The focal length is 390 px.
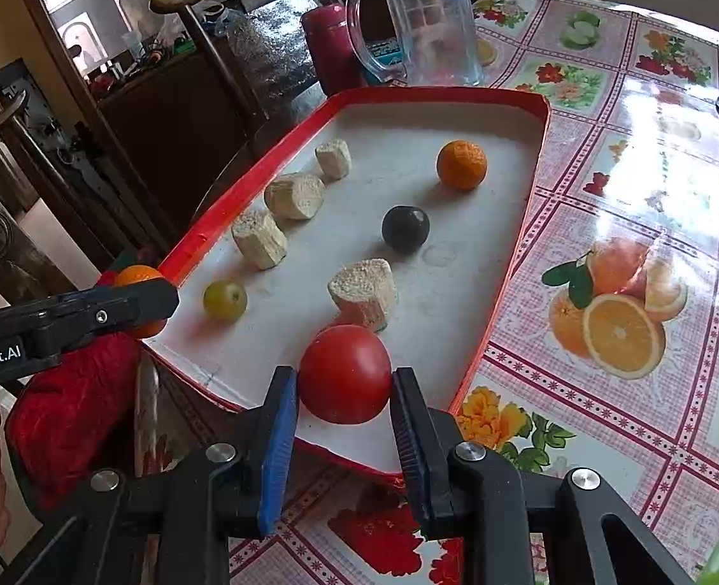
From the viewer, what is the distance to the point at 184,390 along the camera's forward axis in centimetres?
20.5

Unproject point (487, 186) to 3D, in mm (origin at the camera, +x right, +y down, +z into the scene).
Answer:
(87, -71, 248)

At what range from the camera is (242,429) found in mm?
89

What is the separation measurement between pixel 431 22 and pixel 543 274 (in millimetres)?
251

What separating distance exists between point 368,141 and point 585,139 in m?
0.187

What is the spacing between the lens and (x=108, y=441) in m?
0.496

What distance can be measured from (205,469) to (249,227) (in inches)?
6.99

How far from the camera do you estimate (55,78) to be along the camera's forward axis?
731 mm

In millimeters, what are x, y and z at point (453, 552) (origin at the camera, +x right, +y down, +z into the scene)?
(37, 99, 123)

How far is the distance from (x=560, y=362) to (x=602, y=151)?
19.0 cm

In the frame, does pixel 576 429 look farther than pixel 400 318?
No

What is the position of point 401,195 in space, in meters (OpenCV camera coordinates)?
(0.029, -0.067, 0.265)

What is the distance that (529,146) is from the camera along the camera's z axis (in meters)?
0.264

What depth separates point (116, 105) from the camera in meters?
0.891

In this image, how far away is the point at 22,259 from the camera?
52.6cm

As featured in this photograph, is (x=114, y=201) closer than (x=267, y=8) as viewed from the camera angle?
No

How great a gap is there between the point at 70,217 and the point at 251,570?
1.139m

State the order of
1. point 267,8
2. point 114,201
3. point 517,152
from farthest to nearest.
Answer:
1. point 114,201
2. point 267,8
3. point 517,152

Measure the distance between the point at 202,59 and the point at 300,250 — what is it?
1.064 m

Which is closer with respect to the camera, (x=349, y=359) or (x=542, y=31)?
(x=349, y=359)

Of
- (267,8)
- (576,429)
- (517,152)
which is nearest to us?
(576,429)

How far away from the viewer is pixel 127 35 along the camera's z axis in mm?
956

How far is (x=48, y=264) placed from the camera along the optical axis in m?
0.570
